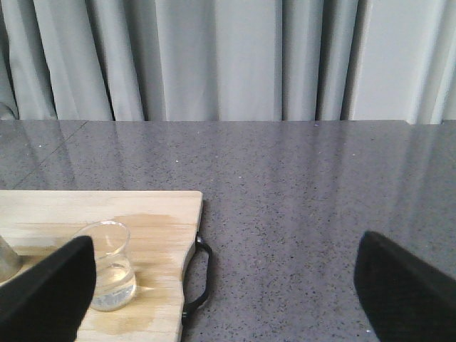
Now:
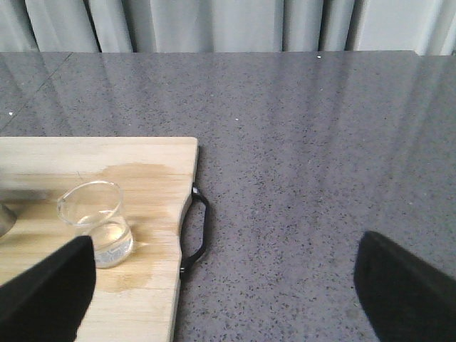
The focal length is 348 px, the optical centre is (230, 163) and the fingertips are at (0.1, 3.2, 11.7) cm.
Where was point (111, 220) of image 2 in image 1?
[117, 263]
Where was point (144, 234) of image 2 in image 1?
[148, 279]
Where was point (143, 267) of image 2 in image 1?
[145, 311]
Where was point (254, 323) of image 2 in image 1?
out of view
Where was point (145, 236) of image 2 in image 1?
[148, 281]
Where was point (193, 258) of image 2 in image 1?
[195, 304]
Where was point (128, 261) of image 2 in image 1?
[130, 305]
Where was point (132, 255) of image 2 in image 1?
[134, 299]
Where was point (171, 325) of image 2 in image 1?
out of view
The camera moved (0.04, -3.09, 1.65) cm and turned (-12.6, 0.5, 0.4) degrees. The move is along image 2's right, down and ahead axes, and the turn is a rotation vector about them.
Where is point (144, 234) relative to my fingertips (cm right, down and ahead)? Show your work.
Same point in image 1: (148, 279)
Lens distortion: small
With the camera's turn undone = (148, 279) rotated by (12.6, -0.5, -0.4) degrees = (149, 199)
Disparity in y = 199 − 234 = -35 px
Pixels from centre = 199 − 163 = 36 px
Depth = (focal length × move down − pixels from centre × move ahead) / disparity = (348 × (-3.09) − 36 × 1.65) / (-35) = (-1075.32 − 59.4) / (-35) = -1134.72 / (-35) = 32.4 cm
Right of the camera = (x − centre x) × depth / focal length = (144 − 230) × 32.4 / 348 = -8.0 cm
Down from the camera = (y − centre y) × depth / focal length = (234 − 163) × 32.4 / 348 = 6.6 cm
Offset = (right, down, depth) − fingertips = (-8.0, 6.6, 32.4) − (0.1, 3.2, 11.7) = (-8.1, 3.4, 20.7) cm
Between the fingers? no
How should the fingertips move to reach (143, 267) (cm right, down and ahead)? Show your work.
Same point in image 1: (145, 311)
Lens distortion: small
With the camera's turn undone = (145, 311) rotated by (12.6, -0.5, -0.4) degrees = (148, 228)
Disparity in y = 228 − 267 = -39 px
Pixels from centre = 228 − 163 = 65 px
Depth = (focal length × move down − pixels from centre × move ahead) / disparity = (348 × (-3.09) − 65 × 1.65) / (-39) = (-1075.32 − 107.25) / (-39) = -1182.57 / (-39) = 30.3 cm
Right of the camera = (x − centre x) × depth / focal length = (143 − 230) × 30.3 / 348 = -7.6 cm
Down from the camera = (y − centre y) × depth / focal length = (267 − 163) × 30.3 / 348 = 9.1 cm
Offset = (right, down, depth) − fingertips = (-7.6, 9.1, 30.3) − (0.1, 3.2, 11.7) = (-7.7, 5.9, 18.6) cm
Between the fingers? no
